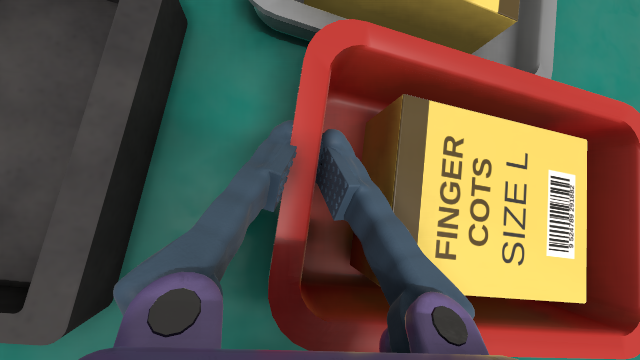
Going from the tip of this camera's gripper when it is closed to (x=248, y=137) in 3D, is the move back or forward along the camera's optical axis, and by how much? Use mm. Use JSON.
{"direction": "forward", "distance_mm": 34}

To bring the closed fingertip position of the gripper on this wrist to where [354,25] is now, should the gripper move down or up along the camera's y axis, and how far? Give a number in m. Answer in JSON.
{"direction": "up", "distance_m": 0.059}

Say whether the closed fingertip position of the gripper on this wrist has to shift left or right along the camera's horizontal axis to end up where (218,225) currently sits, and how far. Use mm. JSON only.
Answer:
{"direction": "left", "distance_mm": 22}

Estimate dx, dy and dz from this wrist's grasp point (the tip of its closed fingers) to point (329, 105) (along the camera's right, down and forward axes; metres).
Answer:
(0.013, -0.035, 0.041)

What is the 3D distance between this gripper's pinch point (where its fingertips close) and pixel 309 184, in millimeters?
29

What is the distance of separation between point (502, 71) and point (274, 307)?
0.172 m

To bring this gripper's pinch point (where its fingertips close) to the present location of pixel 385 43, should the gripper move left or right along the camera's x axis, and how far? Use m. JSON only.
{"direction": "right", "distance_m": 0.040}

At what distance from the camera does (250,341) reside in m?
0.158

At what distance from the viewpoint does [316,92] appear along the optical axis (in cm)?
11.7

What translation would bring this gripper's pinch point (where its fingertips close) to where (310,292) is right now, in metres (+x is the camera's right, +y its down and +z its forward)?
(0.001, 0.079, 0.005)

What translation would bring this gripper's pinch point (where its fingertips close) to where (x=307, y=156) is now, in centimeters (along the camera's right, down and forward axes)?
(0.1, 0.6, -2.1)

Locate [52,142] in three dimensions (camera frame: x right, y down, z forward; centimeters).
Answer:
(-14.7, -2.1, 13.8)

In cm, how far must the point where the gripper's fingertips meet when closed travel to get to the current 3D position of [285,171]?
3.6

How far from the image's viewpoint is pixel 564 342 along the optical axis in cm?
13.6

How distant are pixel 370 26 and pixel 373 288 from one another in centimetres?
15.4

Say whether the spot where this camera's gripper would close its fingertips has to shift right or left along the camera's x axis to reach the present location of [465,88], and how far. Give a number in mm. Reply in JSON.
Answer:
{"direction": "right", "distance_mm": 92}

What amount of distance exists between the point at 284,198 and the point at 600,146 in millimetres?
231

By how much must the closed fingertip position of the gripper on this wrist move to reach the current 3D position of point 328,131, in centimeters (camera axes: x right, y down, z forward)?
(1.1, -0.6, -1.3)

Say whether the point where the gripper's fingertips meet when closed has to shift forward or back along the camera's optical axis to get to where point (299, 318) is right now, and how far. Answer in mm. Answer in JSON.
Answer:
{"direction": "back", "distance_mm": 28}

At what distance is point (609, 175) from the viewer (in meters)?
0.175
